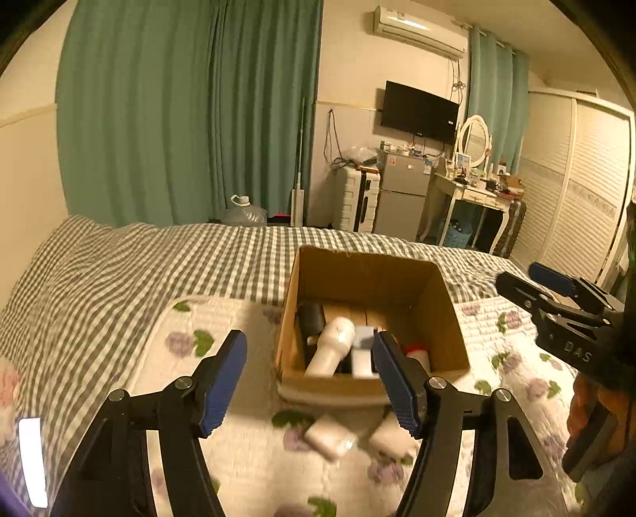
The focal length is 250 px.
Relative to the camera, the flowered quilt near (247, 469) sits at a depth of 19.8 centimeters.
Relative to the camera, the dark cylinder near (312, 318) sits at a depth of 37.1 centimeters.
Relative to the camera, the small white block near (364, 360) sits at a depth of 30.0 centimeters.
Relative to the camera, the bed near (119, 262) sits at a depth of 42.0 centimeters.
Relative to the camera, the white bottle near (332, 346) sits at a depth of 29.8 centimeters.
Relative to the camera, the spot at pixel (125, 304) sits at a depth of 30.4 centimeters.
